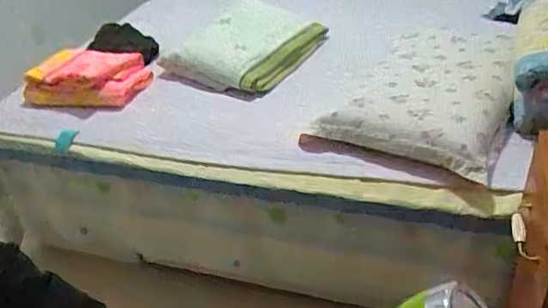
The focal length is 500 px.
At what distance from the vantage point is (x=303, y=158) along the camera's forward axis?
1.211 m

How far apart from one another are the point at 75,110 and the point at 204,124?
1.214 feet

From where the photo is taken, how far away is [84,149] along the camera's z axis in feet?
4.518

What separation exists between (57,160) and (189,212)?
1.342 feet

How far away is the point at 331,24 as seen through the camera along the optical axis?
5.280 feet

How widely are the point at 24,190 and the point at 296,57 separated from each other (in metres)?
0.909

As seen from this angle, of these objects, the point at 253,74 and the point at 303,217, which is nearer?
the point at 303,217

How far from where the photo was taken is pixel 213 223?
1.308 m

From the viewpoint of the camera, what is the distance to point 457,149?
1.057m

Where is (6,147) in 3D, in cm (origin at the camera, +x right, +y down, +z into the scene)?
(-78.4, -2.0, 147.9)

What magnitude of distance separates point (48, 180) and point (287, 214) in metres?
0.722

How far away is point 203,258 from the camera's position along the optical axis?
141.6 centimetres

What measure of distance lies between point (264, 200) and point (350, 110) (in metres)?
0.298

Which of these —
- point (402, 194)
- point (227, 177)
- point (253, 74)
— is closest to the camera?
point (402, 194)

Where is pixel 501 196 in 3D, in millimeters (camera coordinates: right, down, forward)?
(460, 86, 1024)

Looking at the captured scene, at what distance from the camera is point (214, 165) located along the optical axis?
4.141ft

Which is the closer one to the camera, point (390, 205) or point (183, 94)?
point (390, 205)

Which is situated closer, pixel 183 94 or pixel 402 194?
pixel 402 194

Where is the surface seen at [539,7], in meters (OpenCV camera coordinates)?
(0.659, -0.363, 1.252)

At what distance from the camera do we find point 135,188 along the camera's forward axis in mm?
1348

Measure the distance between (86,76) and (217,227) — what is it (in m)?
0.584

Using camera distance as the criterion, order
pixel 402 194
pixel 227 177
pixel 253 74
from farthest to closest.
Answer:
pixel 253 74, pixel 227 177, pixel 402 194

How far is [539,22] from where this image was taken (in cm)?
126.0
